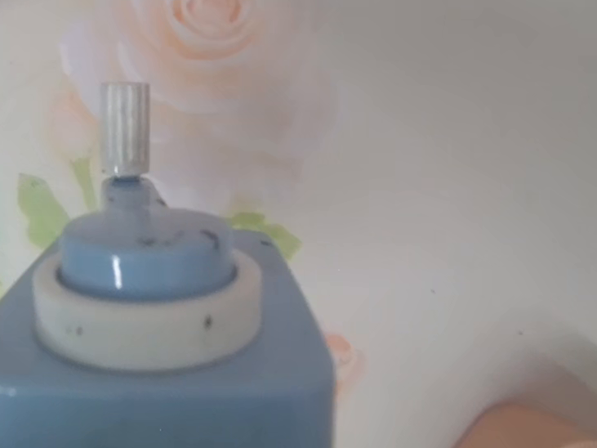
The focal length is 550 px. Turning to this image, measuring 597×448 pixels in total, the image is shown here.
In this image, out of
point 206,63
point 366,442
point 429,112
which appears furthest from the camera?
point 366,442

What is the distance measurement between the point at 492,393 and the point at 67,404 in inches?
9.77

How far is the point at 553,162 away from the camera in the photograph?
269 mm

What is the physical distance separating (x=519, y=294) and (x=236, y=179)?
0.134 m

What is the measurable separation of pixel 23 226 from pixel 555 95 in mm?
227

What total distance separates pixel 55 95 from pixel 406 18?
145 mm

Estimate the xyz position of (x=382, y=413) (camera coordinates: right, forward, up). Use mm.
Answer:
(32, 268, -77)

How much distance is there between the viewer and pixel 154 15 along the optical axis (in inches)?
8.08

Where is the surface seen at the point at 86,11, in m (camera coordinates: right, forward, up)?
(-0.082, 0.196, 0.077)

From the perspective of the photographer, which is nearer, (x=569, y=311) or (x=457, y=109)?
(x=457, y=109)

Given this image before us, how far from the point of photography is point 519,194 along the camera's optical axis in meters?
0.268

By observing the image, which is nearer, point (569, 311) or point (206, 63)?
point (206, 63)

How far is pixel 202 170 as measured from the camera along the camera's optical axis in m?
0.223

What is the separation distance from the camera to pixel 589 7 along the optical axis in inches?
10.24

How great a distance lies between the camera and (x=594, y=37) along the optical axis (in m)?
0.263

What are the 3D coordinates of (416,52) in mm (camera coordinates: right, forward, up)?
(45, 242, 66)

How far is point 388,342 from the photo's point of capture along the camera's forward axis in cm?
26.3

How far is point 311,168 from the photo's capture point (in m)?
0.237

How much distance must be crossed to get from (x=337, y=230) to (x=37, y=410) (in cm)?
18.9

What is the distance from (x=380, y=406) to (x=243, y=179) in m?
0.113

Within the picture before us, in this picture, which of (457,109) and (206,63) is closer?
(206,63)

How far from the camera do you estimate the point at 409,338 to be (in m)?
0.265

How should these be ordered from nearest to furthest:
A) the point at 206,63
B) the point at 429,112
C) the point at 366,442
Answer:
the point at 206,63 → the point at 429,112 → the point at 366,442
